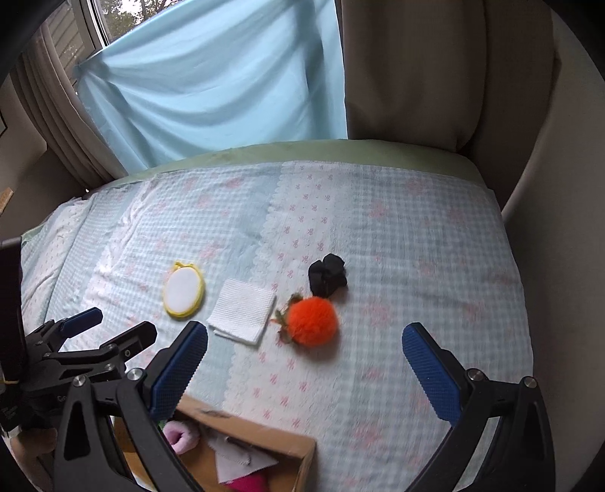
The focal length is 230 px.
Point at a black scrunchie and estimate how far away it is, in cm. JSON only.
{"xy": [327, 279], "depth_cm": 35.8}
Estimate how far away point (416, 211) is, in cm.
42.5
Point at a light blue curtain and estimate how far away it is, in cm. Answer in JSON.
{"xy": [219, 83], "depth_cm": 63.5}
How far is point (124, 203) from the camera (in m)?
0.660
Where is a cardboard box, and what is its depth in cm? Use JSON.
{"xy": [265, 435], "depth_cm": 23.1}
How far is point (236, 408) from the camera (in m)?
0.308
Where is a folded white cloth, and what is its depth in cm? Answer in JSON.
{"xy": [243, 311], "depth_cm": 38.1}
